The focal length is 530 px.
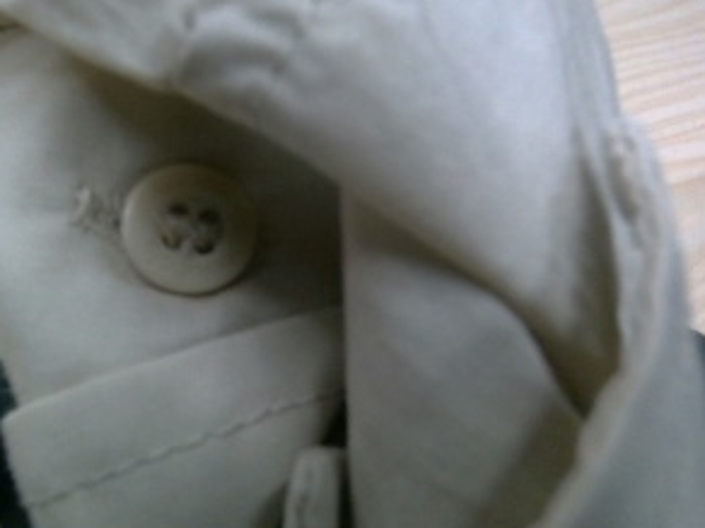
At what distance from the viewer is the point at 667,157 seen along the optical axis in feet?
0.753

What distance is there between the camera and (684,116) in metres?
0.251

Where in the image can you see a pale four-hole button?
(187,227)

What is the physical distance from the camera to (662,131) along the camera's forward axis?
23.8 centimetres

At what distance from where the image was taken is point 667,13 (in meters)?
0.302

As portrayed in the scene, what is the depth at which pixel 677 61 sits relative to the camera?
277 mm

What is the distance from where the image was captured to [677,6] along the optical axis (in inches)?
12.24

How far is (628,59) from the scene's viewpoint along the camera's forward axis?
26.0 cm

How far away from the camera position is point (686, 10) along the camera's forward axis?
0.314 metres
